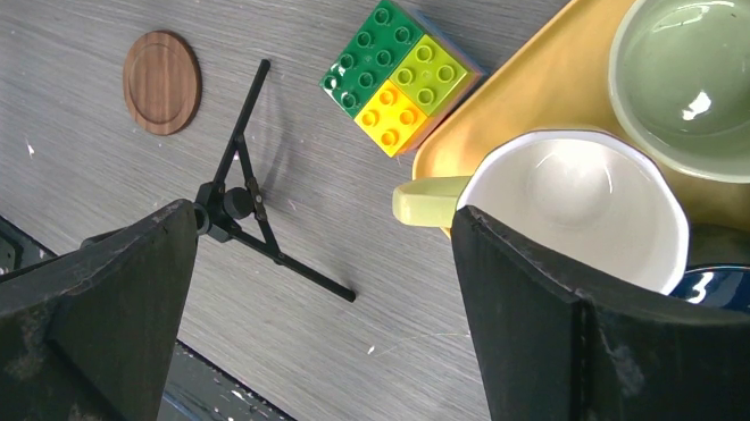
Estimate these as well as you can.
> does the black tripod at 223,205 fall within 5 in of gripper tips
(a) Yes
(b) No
(b) No
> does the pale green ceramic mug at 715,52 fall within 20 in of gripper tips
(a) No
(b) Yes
(b) Yes
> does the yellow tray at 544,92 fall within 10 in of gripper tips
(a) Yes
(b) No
(a) Yes
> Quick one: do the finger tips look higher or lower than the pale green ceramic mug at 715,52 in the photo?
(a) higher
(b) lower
(b) lower
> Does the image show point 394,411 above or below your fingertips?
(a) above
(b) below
(b) below
